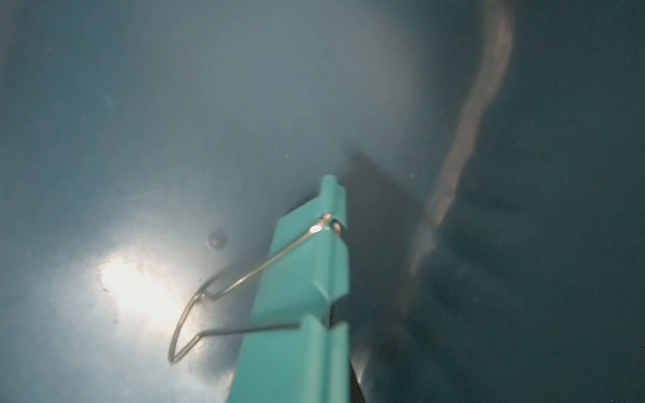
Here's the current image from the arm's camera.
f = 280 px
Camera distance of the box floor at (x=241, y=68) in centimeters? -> About 8.5 cm from the camera.
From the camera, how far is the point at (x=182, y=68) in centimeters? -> Around 8.4 cm.
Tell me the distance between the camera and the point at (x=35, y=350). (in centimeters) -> The point at (x=35, y=350) sits about 9.4 cm away.
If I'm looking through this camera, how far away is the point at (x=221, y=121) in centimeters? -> It's roughly 8.8 cm from the lens.
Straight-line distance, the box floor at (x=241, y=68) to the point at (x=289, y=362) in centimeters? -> Roughly 7.8 cm in a straight line.
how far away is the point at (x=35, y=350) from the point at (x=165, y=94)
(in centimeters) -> Roughly 9.2 cm.
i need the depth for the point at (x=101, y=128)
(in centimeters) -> I'd say 8.5 cm.
